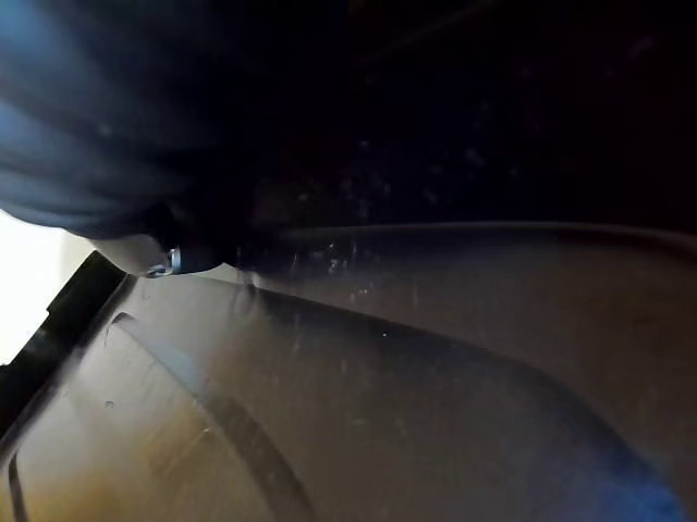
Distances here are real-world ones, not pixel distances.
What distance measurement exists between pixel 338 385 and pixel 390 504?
30 millimetres

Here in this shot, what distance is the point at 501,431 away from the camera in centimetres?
6.8

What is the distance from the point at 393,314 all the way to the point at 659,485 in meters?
0.06

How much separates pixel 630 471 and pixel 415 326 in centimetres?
4.7

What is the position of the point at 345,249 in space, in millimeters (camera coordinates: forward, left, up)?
(110, -4, 9)

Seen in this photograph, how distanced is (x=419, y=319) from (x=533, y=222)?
35mm

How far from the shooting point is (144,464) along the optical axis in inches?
5.06

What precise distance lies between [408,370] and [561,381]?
1.24 inches

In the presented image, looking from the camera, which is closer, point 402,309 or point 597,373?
point 597,373

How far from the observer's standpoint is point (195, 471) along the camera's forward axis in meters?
0.11

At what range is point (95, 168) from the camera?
0.284ft

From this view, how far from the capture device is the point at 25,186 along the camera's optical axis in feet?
0.28

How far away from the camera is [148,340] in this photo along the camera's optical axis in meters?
0.17

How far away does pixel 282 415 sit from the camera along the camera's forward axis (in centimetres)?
10.3

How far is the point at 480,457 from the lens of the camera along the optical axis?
6.9 cm

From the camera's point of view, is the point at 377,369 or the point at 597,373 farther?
the point at 377,369

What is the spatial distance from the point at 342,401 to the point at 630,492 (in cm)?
5.9

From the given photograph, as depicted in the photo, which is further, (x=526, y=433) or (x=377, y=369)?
(x=377, y=369)

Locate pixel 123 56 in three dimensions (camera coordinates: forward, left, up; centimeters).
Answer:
(7.3, 4.4, 4.7)

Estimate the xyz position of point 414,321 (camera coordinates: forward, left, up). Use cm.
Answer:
(8.9, -2.1, -1.1)

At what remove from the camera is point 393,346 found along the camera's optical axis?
90 mm
